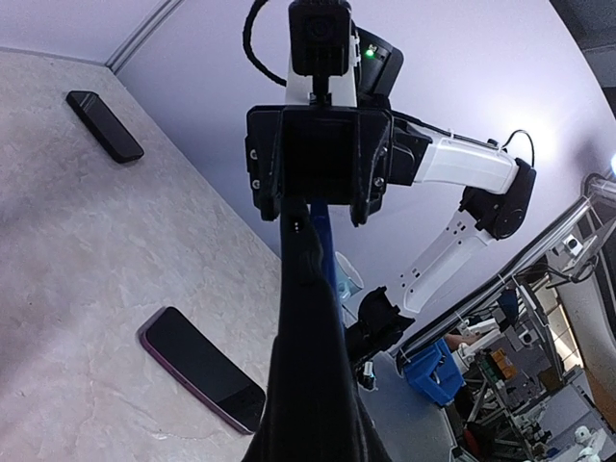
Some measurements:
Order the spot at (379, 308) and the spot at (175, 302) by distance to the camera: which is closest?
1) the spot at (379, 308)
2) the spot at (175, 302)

2)

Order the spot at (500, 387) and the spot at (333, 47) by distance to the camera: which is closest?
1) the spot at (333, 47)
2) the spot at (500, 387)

1)

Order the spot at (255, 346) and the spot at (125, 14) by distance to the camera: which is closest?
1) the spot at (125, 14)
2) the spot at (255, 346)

2)

